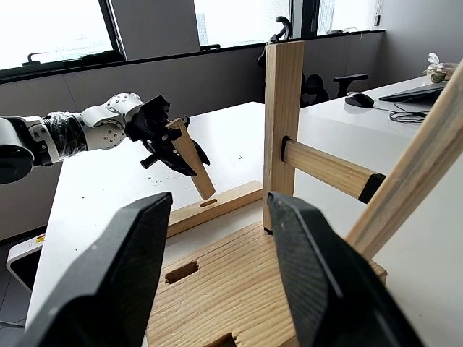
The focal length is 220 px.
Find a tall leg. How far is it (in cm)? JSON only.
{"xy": [285, 57], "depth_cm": 20.8}
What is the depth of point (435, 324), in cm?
19.4
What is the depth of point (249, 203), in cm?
37.3
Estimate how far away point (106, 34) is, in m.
1.182
